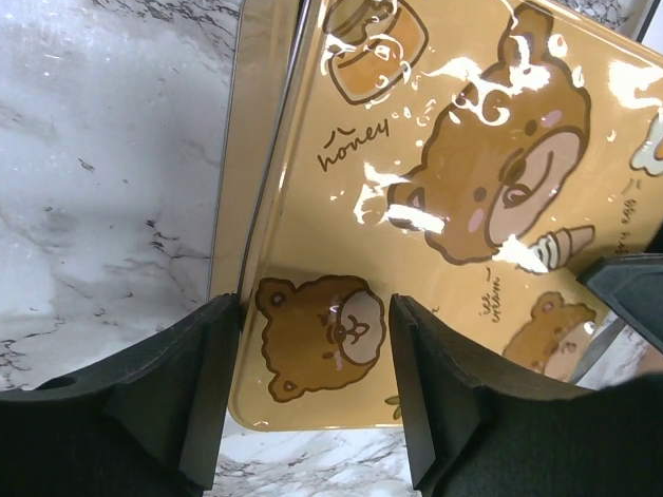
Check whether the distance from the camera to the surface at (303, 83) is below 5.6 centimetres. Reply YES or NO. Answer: NO
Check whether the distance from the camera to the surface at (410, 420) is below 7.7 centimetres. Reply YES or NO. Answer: NO
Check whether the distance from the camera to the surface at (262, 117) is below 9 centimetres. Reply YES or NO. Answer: NO
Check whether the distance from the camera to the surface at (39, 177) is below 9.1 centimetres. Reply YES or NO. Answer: NO
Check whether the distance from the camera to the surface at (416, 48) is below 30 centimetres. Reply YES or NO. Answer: YES
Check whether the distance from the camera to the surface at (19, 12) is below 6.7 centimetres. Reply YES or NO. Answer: NO
